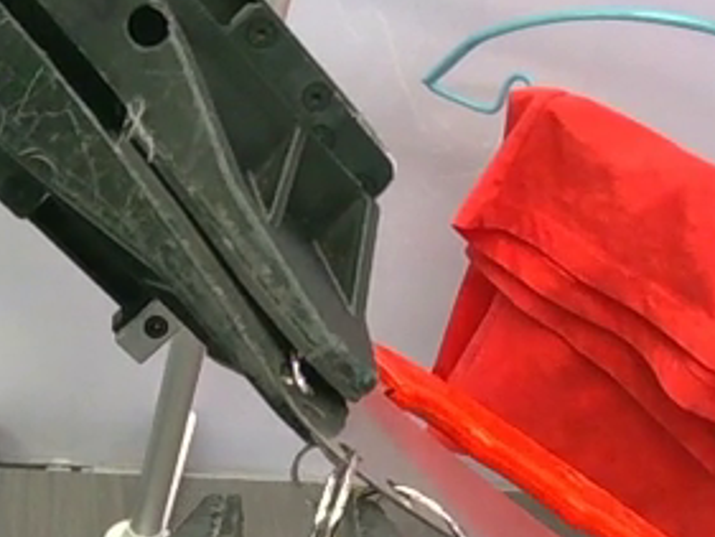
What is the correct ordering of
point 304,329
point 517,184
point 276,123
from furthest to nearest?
1. point 517,184
2. point 276,123
3. point 304,329

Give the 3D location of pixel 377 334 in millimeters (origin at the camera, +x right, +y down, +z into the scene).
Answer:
(17, 60, 892)

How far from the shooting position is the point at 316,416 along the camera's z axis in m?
0.164

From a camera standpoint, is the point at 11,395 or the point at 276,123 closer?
the point at 276,123

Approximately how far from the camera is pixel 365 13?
0.748m

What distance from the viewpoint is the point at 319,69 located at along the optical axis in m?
0.222

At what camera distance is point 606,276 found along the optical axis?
0.638 m

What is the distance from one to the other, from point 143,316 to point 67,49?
0.069 m

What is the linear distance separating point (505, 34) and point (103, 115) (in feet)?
2.012

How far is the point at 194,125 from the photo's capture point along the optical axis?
0.597 feet

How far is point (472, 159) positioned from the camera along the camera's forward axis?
2.699ft

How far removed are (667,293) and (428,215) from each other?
265 mm

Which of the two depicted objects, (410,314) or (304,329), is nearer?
(304,329)

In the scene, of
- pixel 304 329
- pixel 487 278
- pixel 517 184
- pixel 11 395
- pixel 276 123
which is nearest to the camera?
pixel 304 329

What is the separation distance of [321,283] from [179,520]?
0.658m

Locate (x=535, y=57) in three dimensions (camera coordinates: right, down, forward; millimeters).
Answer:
(134, -158, 793)

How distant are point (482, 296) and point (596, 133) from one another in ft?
0.488

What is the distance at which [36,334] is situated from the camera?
0.819 metres

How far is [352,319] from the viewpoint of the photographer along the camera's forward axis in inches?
7.02

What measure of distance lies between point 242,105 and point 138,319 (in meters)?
0.057

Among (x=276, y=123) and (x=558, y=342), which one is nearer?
(x=276, y=123)

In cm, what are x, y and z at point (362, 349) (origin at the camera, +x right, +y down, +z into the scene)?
(0.1, 1.4, 16.9)

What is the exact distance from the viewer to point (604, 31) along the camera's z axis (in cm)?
79.4
